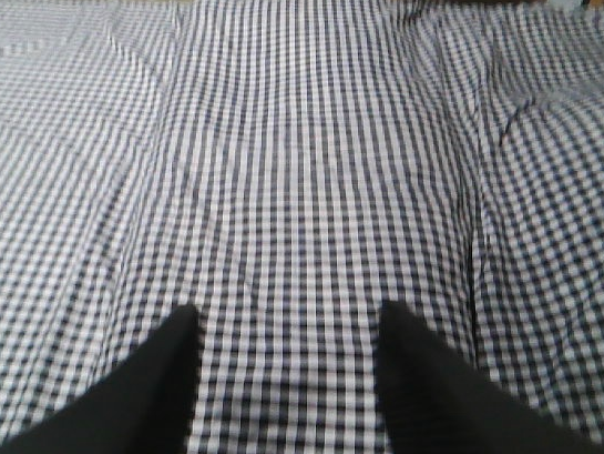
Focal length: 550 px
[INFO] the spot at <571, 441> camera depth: 0.07 m.
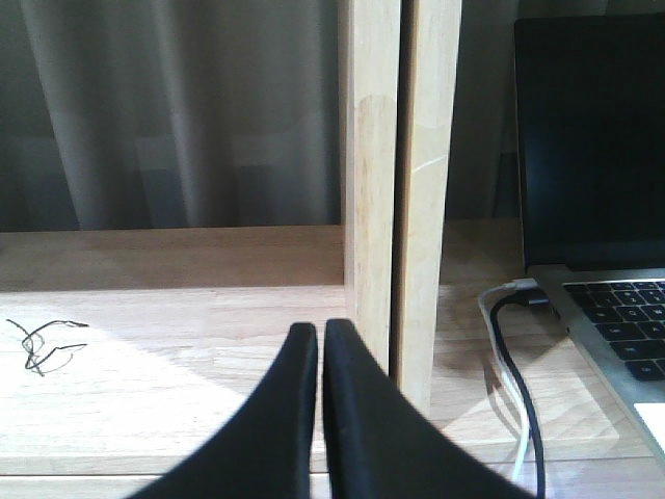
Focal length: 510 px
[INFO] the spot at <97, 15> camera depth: 0.54 m.
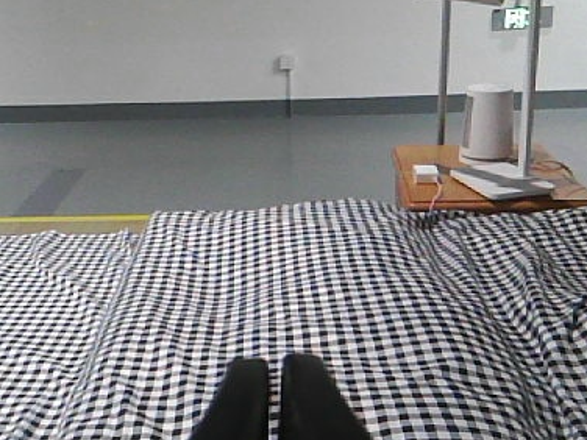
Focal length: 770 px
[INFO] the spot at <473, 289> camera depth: 1.13 m.
